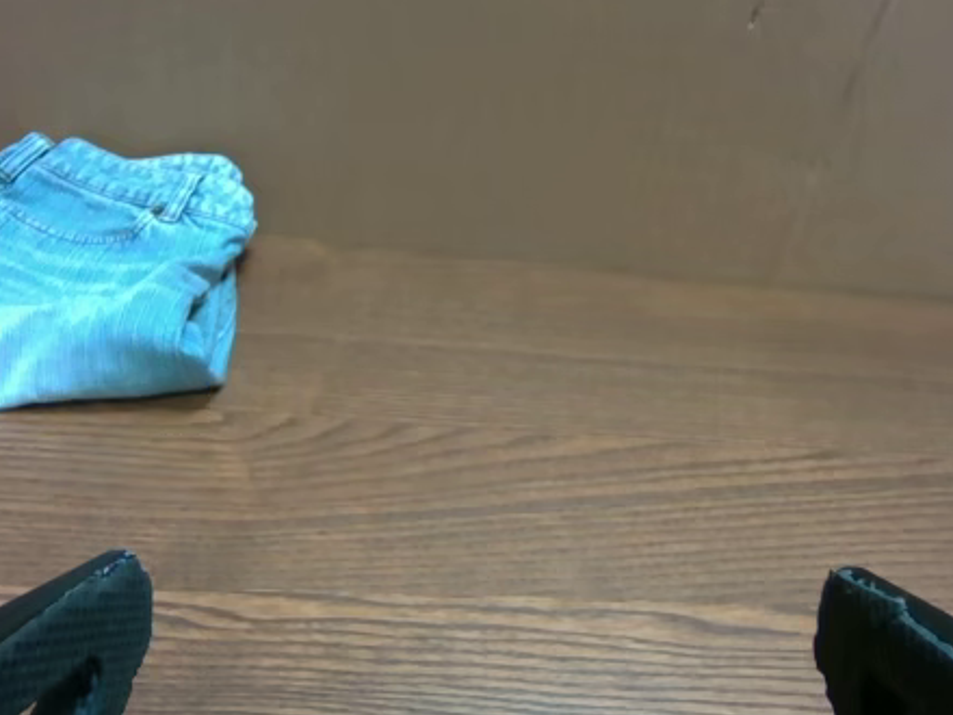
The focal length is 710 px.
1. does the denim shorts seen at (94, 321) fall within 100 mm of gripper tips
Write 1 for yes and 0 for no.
0
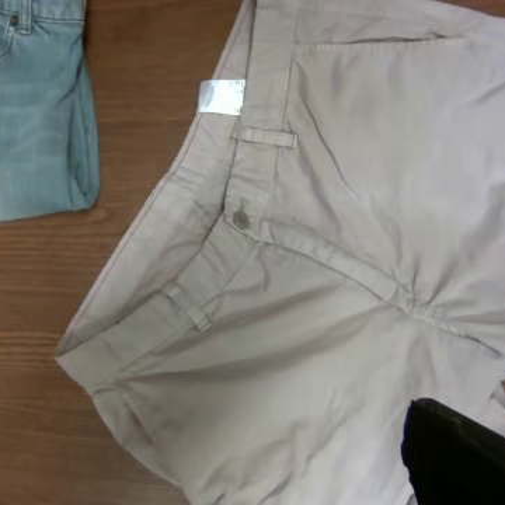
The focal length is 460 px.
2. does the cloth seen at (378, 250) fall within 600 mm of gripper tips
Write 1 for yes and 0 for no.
1
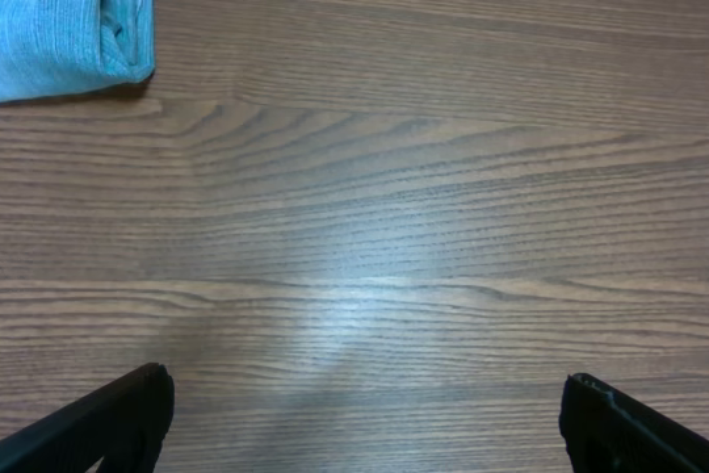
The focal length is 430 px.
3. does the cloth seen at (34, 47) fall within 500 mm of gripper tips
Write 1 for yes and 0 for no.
1
